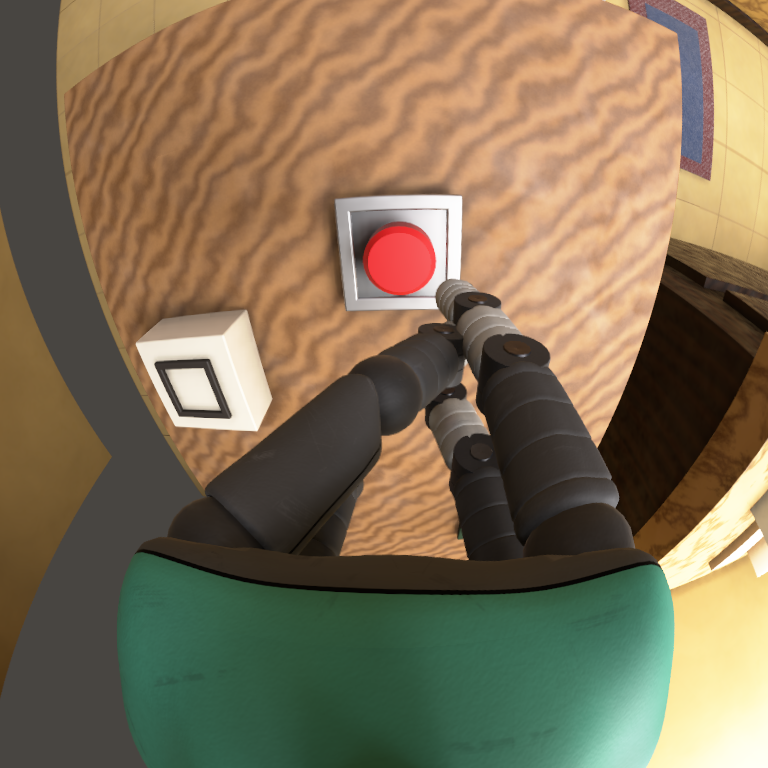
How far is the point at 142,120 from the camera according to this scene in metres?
0.178

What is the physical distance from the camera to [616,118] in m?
0.163

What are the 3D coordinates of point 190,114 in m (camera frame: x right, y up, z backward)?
(-0.161, 0.224, -0.182)

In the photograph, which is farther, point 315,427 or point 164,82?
point 164,82

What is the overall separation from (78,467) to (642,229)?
9.030 ft

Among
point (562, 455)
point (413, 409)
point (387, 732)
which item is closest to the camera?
point (387, 732)

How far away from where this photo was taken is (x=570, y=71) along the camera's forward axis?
0.485ft

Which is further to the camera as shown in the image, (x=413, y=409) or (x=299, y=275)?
(x=299, y=275)

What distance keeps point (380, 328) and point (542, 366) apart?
0.236 meters

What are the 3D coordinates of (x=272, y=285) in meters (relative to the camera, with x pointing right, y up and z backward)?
(-0.099, 0.088, -0.280)

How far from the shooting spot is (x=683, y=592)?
53.5 centimetres

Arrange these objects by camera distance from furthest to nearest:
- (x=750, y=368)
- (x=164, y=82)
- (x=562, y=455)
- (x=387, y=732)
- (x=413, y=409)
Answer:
(x=750, y=368) → (x=164, y=82) → (x=413, y=409) → (x=562, y=455) → (x=387, y=732)

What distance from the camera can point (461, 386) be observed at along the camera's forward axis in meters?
0.129

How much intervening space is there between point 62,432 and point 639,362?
2.770m

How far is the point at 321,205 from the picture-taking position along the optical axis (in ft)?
0.775

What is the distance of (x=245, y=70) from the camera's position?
0.164 m

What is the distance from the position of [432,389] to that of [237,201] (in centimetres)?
25.3

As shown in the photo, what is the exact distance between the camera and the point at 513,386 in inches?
2.66

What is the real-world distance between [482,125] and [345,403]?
0.803ft

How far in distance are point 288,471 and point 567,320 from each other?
305mm

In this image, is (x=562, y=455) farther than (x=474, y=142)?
No

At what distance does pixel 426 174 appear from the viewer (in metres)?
0.218

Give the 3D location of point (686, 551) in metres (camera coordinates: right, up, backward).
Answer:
(0.536, -0.297, -0.370)
